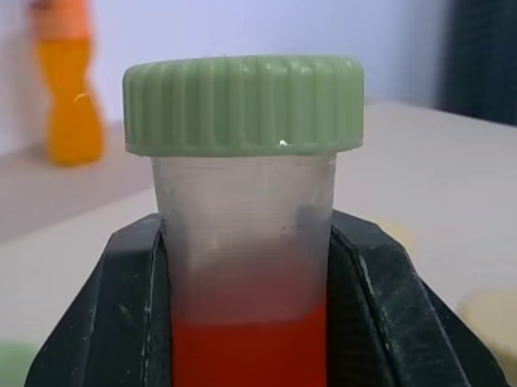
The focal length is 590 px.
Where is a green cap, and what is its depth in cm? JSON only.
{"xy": [233, 106], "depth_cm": 7.3}
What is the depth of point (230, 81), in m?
0.072
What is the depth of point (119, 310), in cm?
7.0
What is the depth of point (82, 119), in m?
0.611
